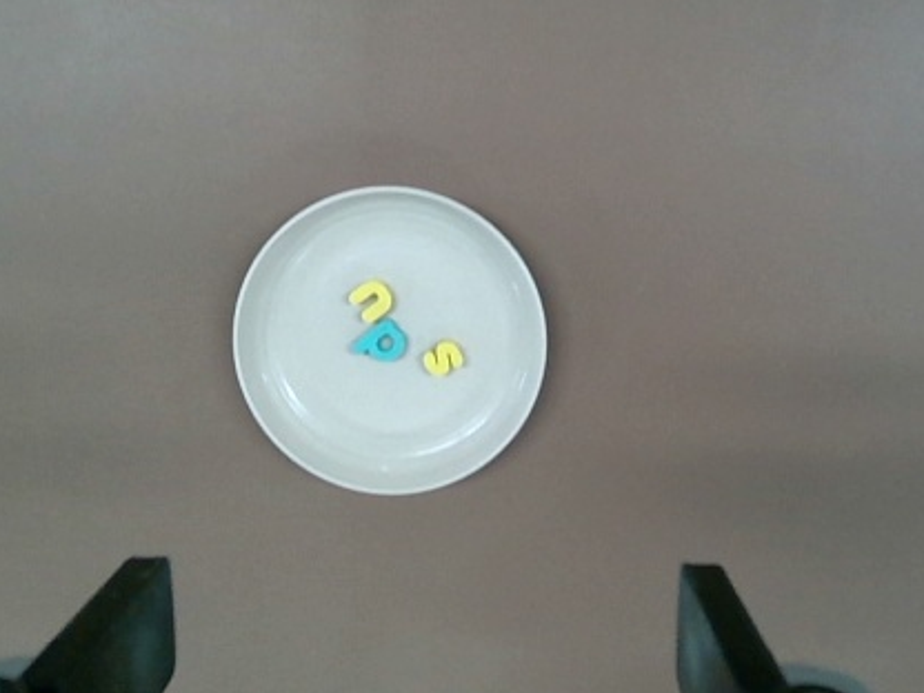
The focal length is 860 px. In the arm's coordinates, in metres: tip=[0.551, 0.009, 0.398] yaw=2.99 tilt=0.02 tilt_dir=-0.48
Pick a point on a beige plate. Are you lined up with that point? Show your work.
Beige plate: at (307, 378)
Going straight down, the gripper lands at: (480, 296)
Offset right in the picture ~ -0.113 m
Offset up in the picture ~ -0.054 m
Picture right, in the arm's axes = (cos(yaw), sin(yaw)) = (cos(2.99), sin(2.99)) = (-0.989, 0.151)
Picture up, in the arm's axes = (-sin(yaw), cos(yaw)) = (-0.151, -0.989)
Move = offset right * picture right + offset up * picture up = -0.113 * (-0.989, 0.151) + (-0.054) * (-0.151, -0.989) = (0.120, 0.036) m
Target = tip + move = (0.551, 0.009) + (0.120, 0.036) = (0.671, 0.045) m
Length of the move = sqrt(0.120**2 + 0.036**2) = 0.125 m
Lined up (within 0.02 m)? 0.125 >= 0.02, so no
